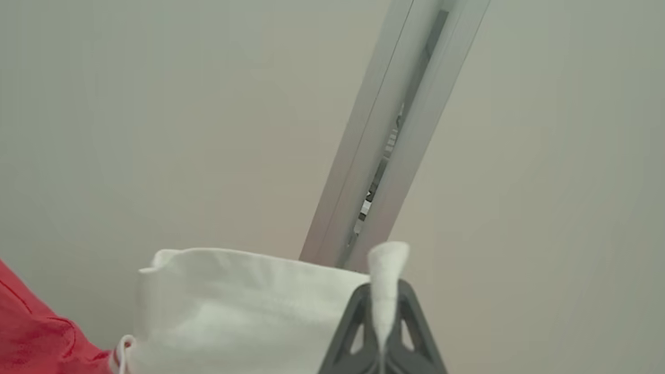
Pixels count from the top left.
<question>Can you tell how far the spot at pixel (504, 56) is from the camera?</question>
<answer>Approximately 13.8 inches.</answer>
<question>How much distance lies between the spot at pixel (414, 26) and the spot at pixel (313, 221), point to point?</question>
<answer>It's about 7.6 inches.</answer>
<question>How far does the camera sit from the spot at pixel (313, 221)?</question>
<answer>16.8 inches from the camera.</answer>
<question>Work out whether the spot at pixel (305, 163) or the spot at pixel (187, 84) is the more distant one.</question>
<answer>The spot at pixel (187, 84) is further away.</answer>
<question>I want to know how far the spot at pixel (414, 26) is from the camera.</question>
<answer>15.5 inches, roughly.</answer>
<question>how about the spot at pixel (294, 64), is it farther than 13 inches from the camera
Reply YES or NO.</question>
<answer>YES</answer>
